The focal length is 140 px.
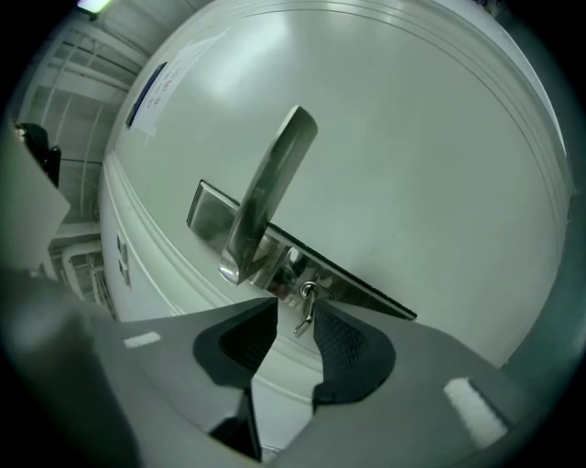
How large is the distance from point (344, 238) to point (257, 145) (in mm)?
136

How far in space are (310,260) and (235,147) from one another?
15.4 cm

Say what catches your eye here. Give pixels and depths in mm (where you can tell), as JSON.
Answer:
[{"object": "key", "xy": [309, 308]}, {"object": "handle", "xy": [270, 192], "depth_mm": 76}, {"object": "door", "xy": [413, 137]}, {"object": "lock plate", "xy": [366, 295], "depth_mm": 126}]

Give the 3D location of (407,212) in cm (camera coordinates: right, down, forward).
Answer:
(11.0, -2.0, 11.2)

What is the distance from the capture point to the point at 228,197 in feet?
0.501

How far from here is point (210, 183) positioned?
15.6 cm

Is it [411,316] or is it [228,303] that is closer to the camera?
[411,316]

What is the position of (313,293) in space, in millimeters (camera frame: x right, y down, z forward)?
(19, 64, 137)

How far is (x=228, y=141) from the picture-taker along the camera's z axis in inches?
5.63

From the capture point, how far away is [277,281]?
0.458 ft

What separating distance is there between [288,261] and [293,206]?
5.6 centimetres

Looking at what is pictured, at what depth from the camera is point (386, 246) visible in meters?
0.122

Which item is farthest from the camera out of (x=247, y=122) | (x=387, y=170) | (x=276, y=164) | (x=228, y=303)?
(x=228, y=303)

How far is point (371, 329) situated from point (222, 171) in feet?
0.657

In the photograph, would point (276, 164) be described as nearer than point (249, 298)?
Yes

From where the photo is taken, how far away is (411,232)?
114 mm

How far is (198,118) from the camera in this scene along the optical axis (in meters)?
0.150

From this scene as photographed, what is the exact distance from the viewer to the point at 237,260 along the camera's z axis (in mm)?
85
